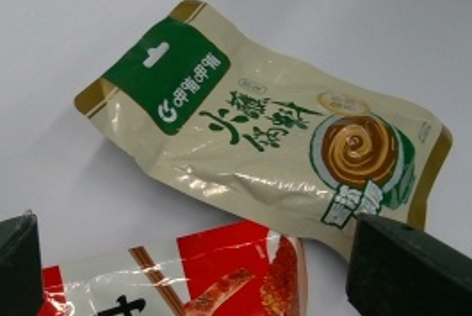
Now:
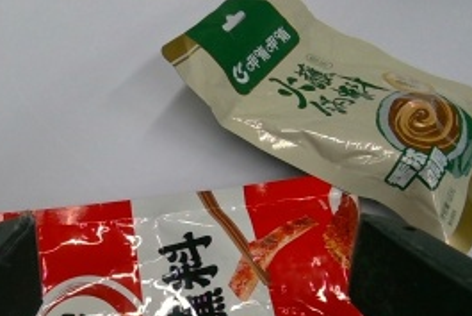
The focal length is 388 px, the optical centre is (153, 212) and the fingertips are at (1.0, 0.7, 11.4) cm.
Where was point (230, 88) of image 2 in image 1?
[156, 131]
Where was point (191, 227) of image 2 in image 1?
[125, 289]
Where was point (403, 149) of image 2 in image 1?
[336, 186]
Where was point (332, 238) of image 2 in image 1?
[269, 292]
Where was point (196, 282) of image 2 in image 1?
out of view
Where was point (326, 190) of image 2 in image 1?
[264, 234]
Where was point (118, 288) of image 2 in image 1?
out of view
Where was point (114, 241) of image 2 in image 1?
[45, 312]
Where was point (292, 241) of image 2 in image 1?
[228, 300]
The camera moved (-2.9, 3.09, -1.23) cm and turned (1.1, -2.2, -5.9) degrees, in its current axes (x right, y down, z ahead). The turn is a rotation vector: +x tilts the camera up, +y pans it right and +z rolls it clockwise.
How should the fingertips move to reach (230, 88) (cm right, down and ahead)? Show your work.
Match in image 1: (156, 131)
Lens distortion: small
With the camera's turn undone = (156, 131) rotated by (-1.1, 2.2, 5.9) degrees = (179, 140)
Disparity in y = 140 - 88 = 52 px
Pixels from centre = 140 - 212 = -72 px
Depth = (focal length × move down - pixels from centre × move ahead) / disparity = (388 × 3.09 - (-72) × (-1.23)) / 52 = (1198.92 - 88.56) / 52 = 1110.36 / 52 = 21.4 cm
Right of the camera = (x - centre x) × depth / focal length = (230 - 153) × 21.4 / 388 = 4.2 cm
Down from the camera = (y - centre y) × depth / focal length = (88 - 212) × 21.4 / 388 = -6.8 cm
Offset = (right, down, depth) - fingertips = (4.2, -6.8, 21.4) - (1.0, 0.7, 11.4) = (3.2, -7.5, 10.0) cm
Between the fingers? no
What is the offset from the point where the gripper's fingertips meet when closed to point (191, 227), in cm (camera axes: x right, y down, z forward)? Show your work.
Match in image 1: (125, 289)
Lens distortion: small
With the camera's turn undone = (125, 289) rotated by (-1.1, 2.2, 5.9) degrees = (132, 294)
Disparity in y = 294 - 227 = 67 px
Pixels from centre = 294 - 212 = 82 px
Depth = (focal length × move down - pixels from centre × move ahead) / disparity = (388 × 3.09 - 82 × (-1.23)) / 67 = (1198.92 - (-100.86)) / 67 = 1299.78 / 67 = 19.4 cm
Right of the camera = (x - centre x) × depth / focal length = (191 - 153) × 19.4 / 388 = 1.9 cm
Down from the camera = (y - centre y) × depth / focal length = (227 - 212) × 19.4 / 388 = 0.8 cm
Offset = (right, down, depth) - fingertips = (1.9, 0.8, 19.4) - (1.0, 0.7, 11.4) = (0.9, 0.1, 8.0) cm
Between the fingers? no
